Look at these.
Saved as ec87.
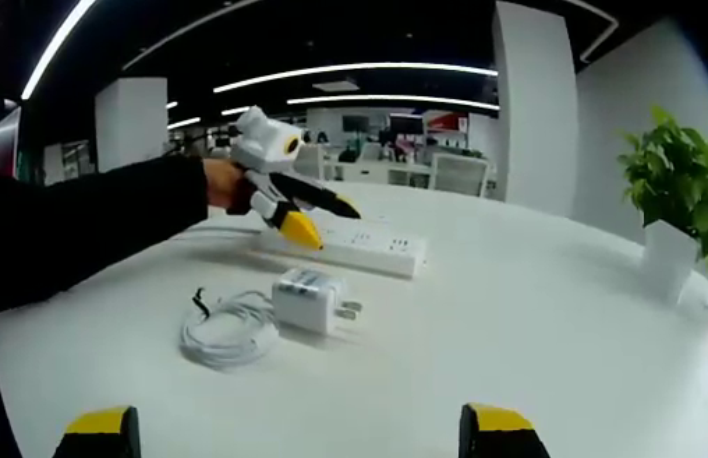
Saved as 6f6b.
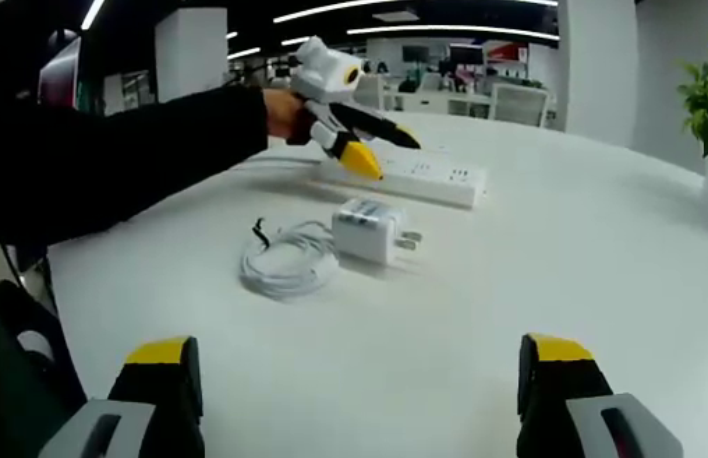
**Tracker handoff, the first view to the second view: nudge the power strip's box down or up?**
up

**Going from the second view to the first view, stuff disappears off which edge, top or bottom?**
bottom

